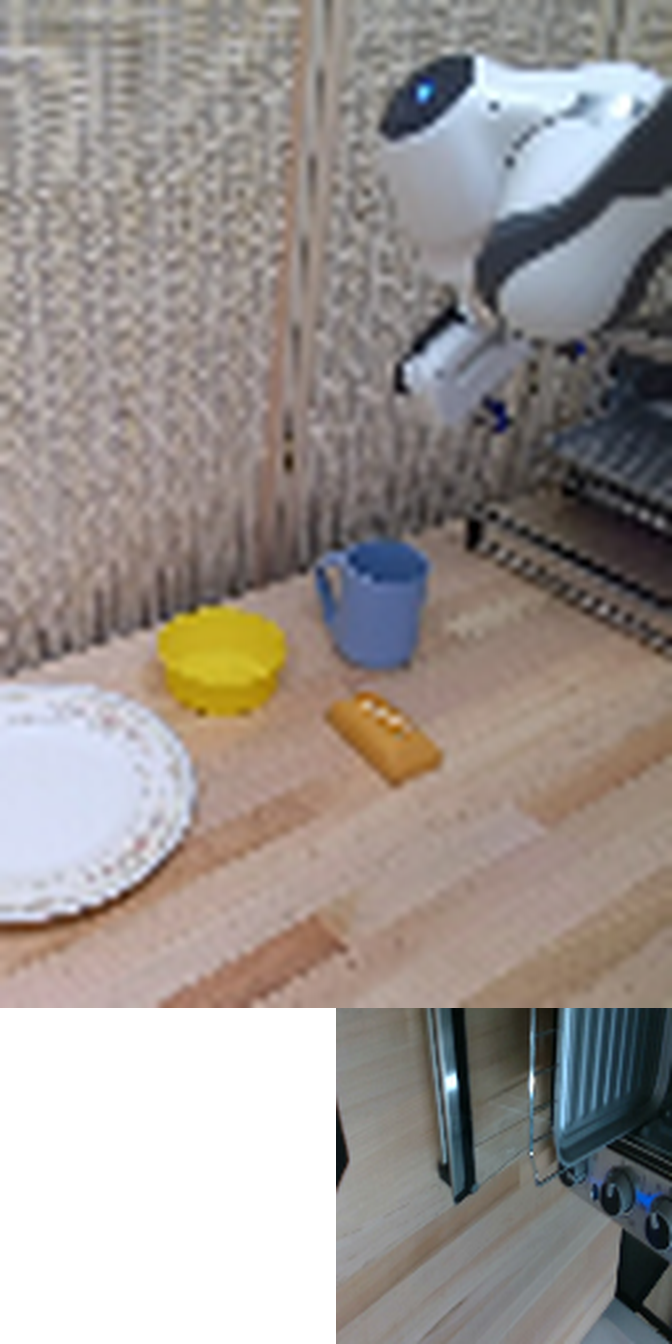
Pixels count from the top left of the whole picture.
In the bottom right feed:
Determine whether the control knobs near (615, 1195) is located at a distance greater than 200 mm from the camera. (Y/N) Y
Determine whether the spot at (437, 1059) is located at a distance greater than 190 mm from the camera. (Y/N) Y
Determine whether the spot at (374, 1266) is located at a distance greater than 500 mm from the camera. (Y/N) N
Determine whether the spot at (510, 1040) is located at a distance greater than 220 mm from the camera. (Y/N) Y
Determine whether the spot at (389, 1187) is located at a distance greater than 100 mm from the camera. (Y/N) Y
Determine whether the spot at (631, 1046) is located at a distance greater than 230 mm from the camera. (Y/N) Y
